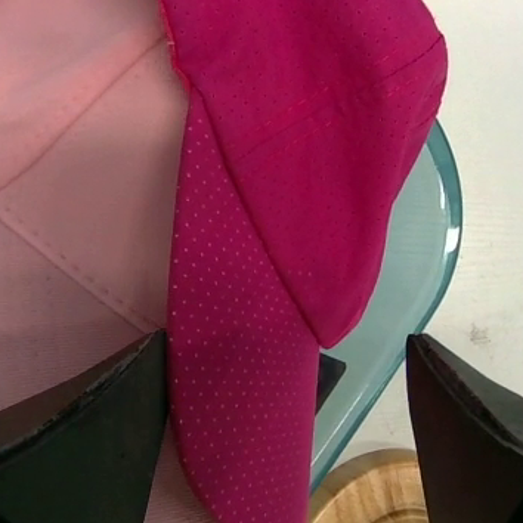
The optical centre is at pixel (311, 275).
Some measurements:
[request] Could you estimate how far the brim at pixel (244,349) is from the gripper's fingertips in each direction? Please give signed x, y, z in cm, where the axes are x right, y down, z forward.
[reply] (-1.4, 0.3, 1.2)
